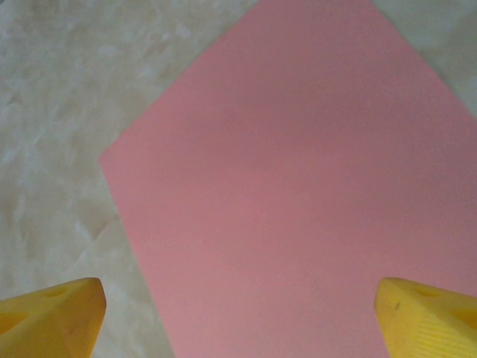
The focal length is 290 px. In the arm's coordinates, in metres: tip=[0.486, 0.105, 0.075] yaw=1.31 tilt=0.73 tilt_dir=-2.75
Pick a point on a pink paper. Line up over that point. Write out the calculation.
Pink paper: at (300, 171)
Where the gripper would land: (298, 264)
Offset right in the image: about 0.002 m
Offset up in the image: about 0.046 m
Image right, in the arm's axes = (cos(yaw), sin(yaw)) = (cos(1.31), sin(1.31)) = (0.258, 0.966)
Image up, in the arm's axes = (-sin(yaw), cos(yaw)) = (-0.966, 0.258)
Move = offset right * image right + offset up * image up = 0.002 * (0.258, 0.966) + 0.046 * (-0.966, 0.258) = (-0.044, 0.014) m
Goal = tip + move = (0.486, 0.105) + (-0.044, 0.014) = (0.442, 0.119) m
Distance to move = sqrt((-0.044)^2 + 0.014^2) = 0.046 m
Lined up before moving (within 0.02 m)? 0.046 >= 0.02, so no
